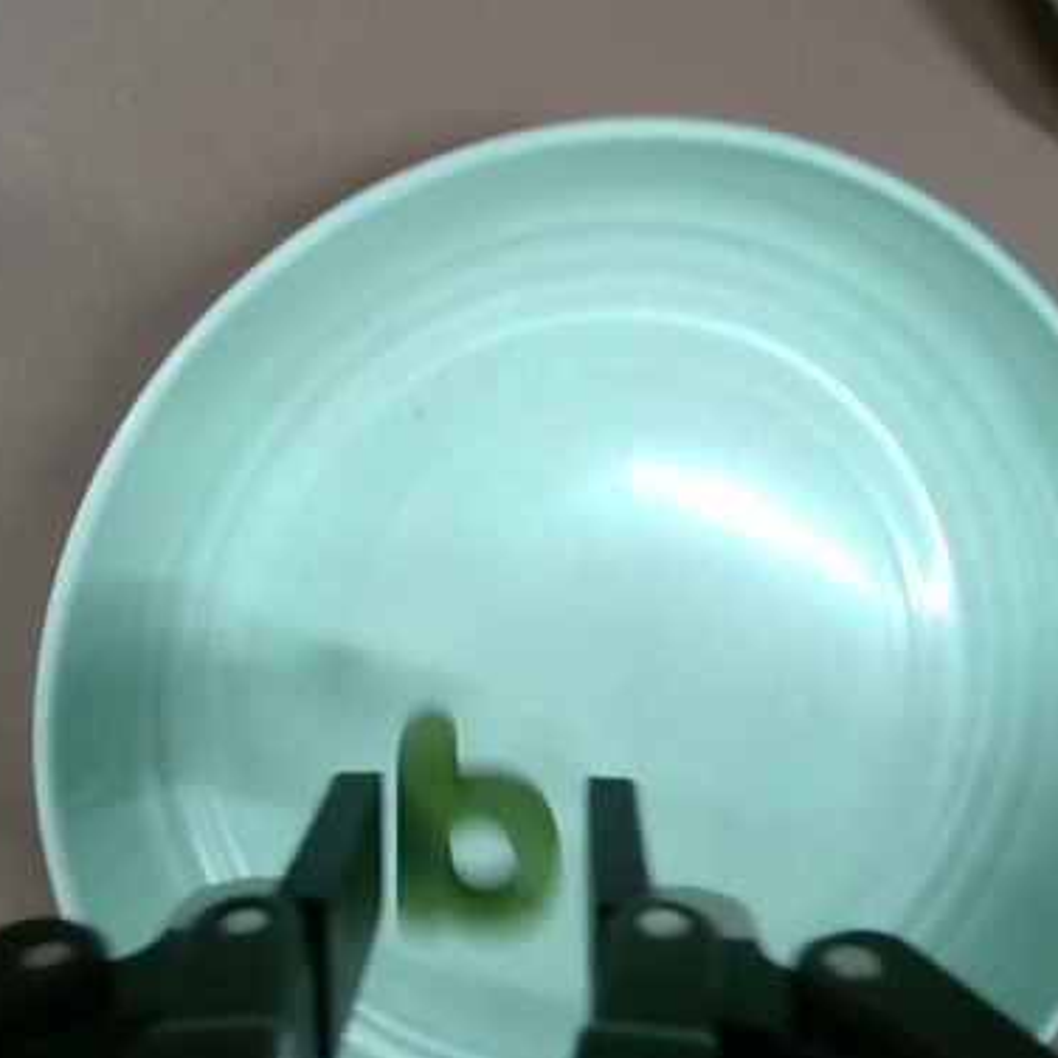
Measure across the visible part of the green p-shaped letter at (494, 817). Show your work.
True size ≈ 2.2 cm
Edges: (398, 817), (552, 817)
Apparent size = 552 - 398 = 154 px
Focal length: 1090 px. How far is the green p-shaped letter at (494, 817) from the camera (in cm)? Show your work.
Depth = focal length · true size / apparent size = 1090 · 2.2 / 154 = 15.6 cm
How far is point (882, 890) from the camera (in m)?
0.21
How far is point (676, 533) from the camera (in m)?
0.20
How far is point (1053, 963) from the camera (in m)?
0.20
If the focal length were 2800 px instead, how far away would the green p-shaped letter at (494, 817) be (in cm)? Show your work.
Depth = focal length · true size / apparent size = 2800 · 2.2 / 154 = 40.0 cm
